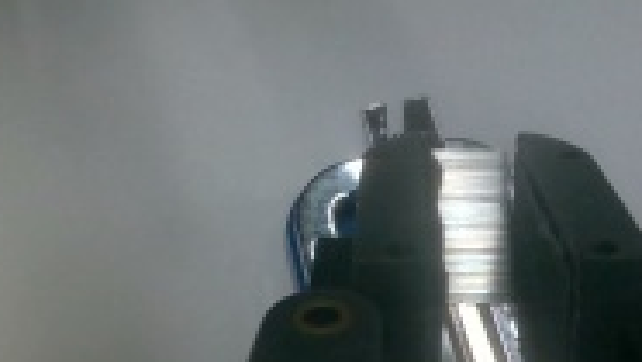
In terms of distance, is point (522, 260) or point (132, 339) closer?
point (522, 260)

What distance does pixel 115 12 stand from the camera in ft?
0.770

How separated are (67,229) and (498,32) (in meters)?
0.129

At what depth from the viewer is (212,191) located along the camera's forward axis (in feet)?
0.649

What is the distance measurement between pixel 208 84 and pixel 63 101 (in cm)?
4.1

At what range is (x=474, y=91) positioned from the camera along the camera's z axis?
205mm

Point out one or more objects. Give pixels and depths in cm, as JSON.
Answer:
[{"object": "staple strip", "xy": [474, 222], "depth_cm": 9.2}]

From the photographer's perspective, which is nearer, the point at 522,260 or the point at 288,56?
the point at 522,260

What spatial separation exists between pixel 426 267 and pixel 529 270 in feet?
0.054

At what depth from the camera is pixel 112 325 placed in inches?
7.16

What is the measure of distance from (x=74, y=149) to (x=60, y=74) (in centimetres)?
2.8

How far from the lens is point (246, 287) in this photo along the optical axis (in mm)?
183

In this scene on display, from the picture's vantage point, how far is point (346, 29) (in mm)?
222

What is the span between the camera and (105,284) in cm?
18.7

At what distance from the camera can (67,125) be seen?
0.702ft

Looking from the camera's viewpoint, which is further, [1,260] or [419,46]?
[419,46]

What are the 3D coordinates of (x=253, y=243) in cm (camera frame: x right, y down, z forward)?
(-1.6, 1.5, 18.9)

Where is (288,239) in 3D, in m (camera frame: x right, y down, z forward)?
(-0.007, 0.014, 0.186)
